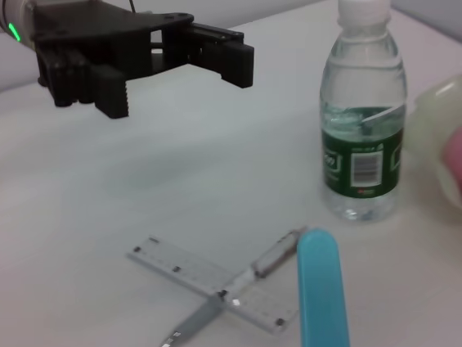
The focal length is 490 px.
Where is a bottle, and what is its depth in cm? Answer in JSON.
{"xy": [363, 109], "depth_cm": 33.8}
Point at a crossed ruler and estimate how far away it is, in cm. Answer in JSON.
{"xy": [177, 259], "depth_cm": 40.1}
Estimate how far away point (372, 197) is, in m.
0.380
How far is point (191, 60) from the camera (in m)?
0.316
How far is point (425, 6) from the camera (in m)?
0.656
